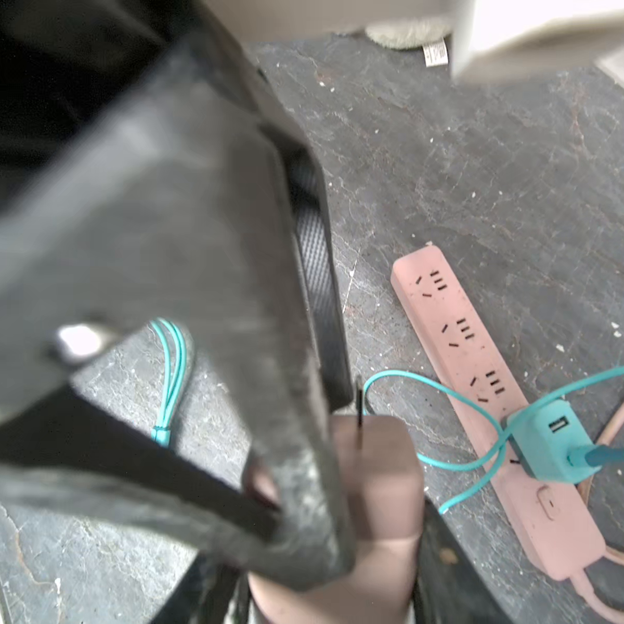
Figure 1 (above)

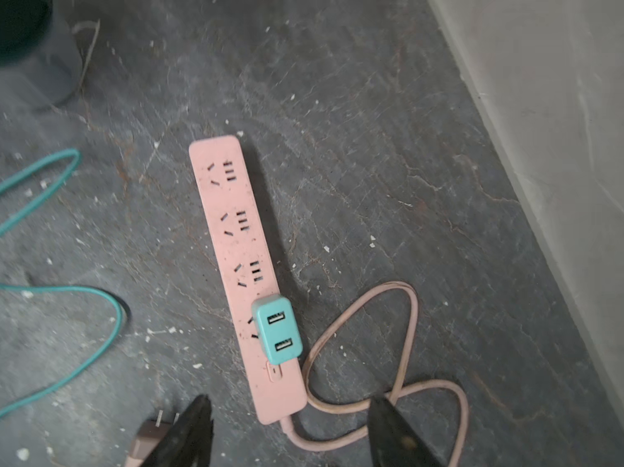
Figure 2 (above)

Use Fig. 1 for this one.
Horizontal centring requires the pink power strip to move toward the left.
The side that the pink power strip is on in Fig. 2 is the left.
